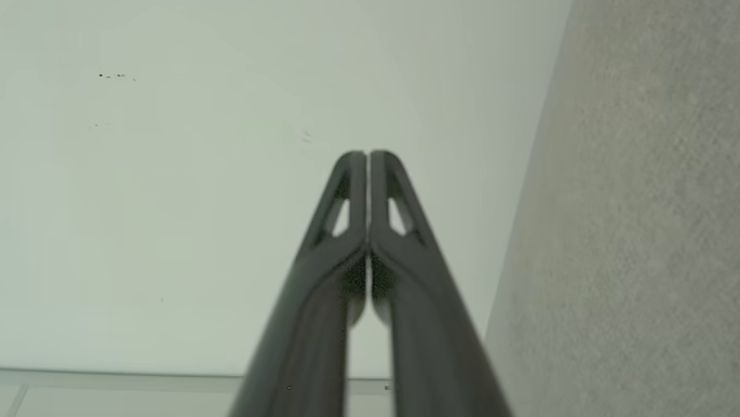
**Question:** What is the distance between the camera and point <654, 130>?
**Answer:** approx. 250 mm

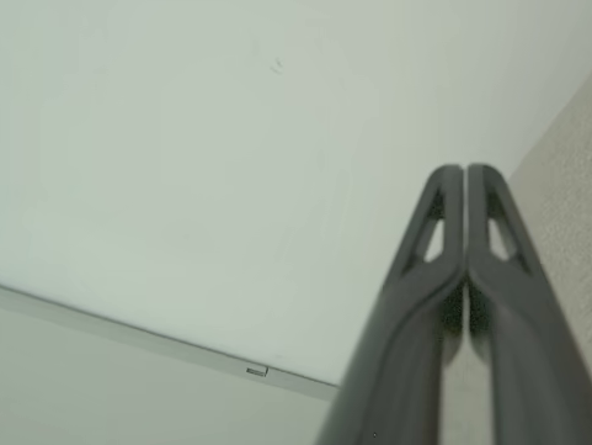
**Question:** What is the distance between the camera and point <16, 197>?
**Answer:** approx. 957 mm

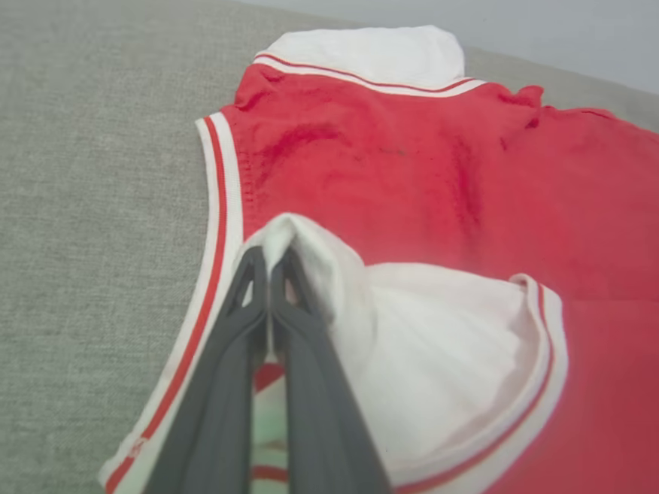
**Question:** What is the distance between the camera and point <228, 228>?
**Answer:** approx. 156 mm

